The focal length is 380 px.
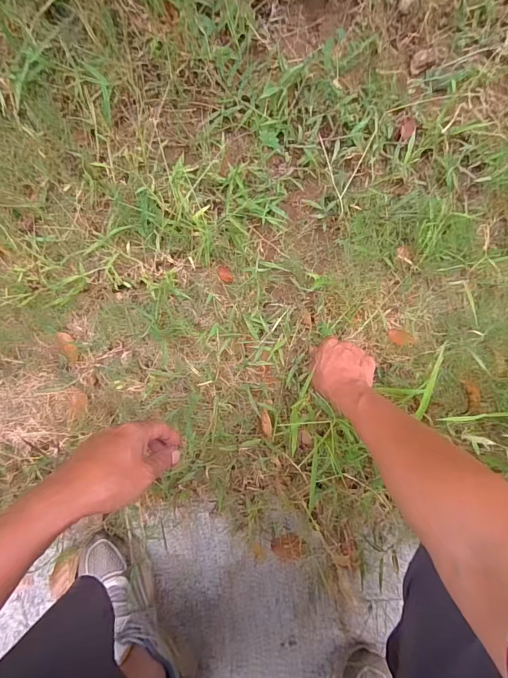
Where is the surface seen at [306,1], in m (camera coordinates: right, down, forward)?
(0.081, -0.520, 0.582)

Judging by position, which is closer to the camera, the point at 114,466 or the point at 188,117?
the point at 114,466

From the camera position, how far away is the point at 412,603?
0.37 m

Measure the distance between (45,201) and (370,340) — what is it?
557mm

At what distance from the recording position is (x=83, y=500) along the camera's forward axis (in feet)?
0.97

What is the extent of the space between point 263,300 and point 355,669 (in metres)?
0.57

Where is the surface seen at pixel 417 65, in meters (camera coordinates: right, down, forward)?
(0.255, -0.425, 0.586)

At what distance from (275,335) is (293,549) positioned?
34.0cm

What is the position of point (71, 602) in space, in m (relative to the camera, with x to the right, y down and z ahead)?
(-0.189, 0.273, 0.390)

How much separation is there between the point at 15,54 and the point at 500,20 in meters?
0.72

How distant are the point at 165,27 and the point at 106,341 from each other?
1.550 ft

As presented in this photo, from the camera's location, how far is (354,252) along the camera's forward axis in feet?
1.95

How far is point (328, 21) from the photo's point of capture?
589 mm

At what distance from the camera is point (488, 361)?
0.60 metres

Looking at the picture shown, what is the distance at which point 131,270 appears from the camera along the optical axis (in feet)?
2.00

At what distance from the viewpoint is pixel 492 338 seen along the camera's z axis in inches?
23.97

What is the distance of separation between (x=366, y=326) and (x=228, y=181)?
0.31 metres

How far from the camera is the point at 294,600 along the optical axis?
594mm

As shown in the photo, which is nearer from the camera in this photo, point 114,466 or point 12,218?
point 114,466

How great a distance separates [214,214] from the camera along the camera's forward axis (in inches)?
23.17
